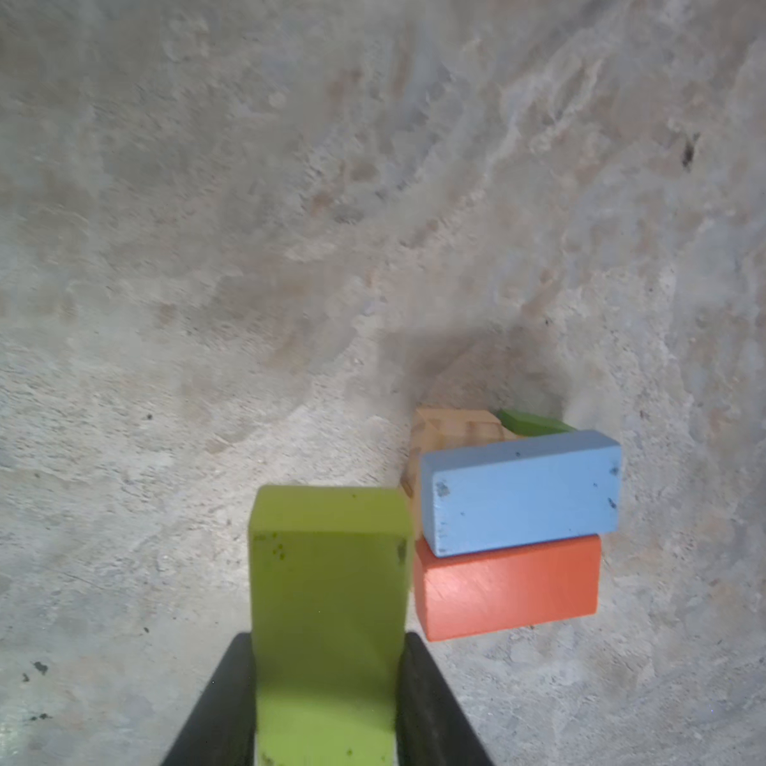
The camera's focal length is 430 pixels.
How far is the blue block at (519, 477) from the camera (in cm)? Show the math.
Physical span ≈ 3.2 cm
Edges: (514, 440), (529, 544)
Span in the image = sqrt((529 - 514)^2 + (544 - 440)^2) = 105 px
Distance from the camera = focal length * physical span / span in the image = 430 * 3.2 / 105 = 13.1 cm
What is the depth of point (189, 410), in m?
0.164
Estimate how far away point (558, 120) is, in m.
0.148
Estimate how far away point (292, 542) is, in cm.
7.6
